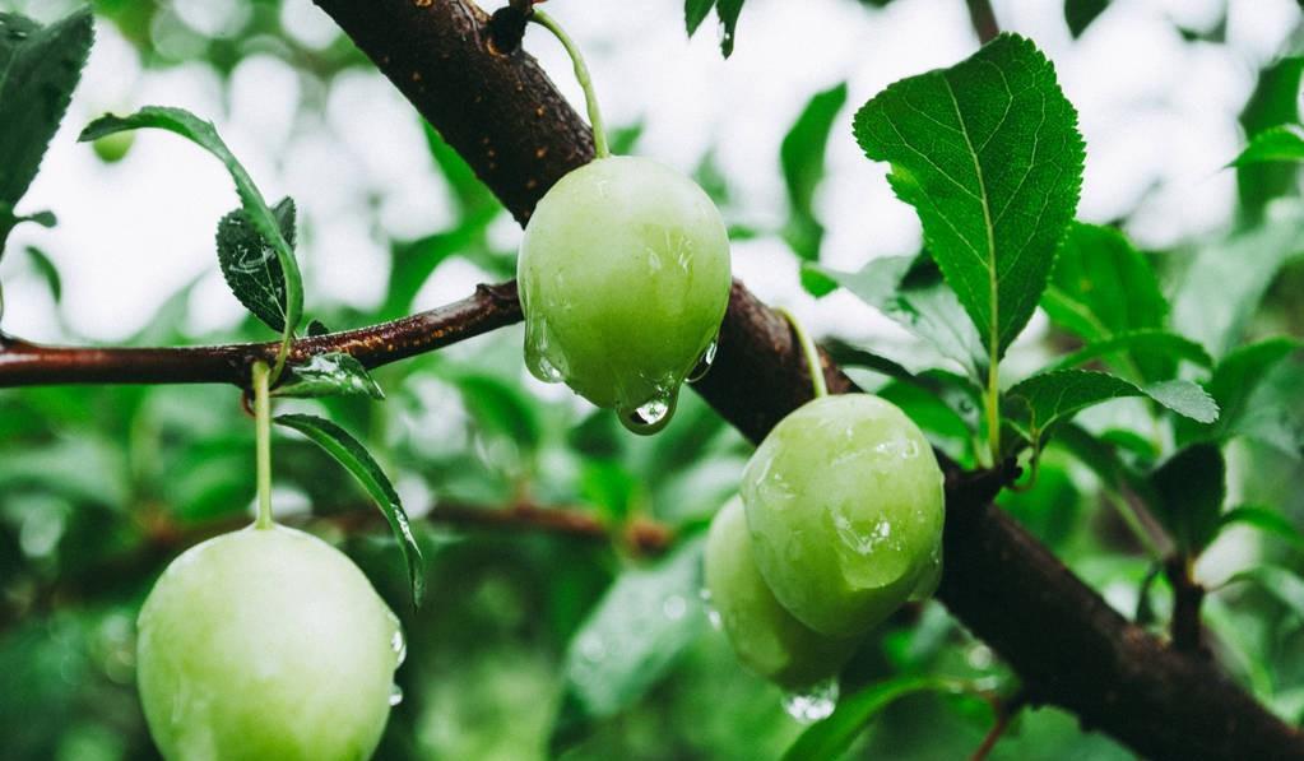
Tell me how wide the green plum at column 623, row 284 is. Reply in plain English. Width-wise, the green plum at column 623, row 284 comes in at 3.0 cm.
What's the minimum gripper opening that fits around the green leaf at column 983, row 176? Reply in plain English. The width across the green leaf at column 983, row 176 works out to 2.9 cm.
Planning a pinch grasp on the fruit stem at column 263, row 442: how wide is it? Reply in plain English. Width-wise, the fruit stem at column 263, row 442 comes in at 0.2 cm.
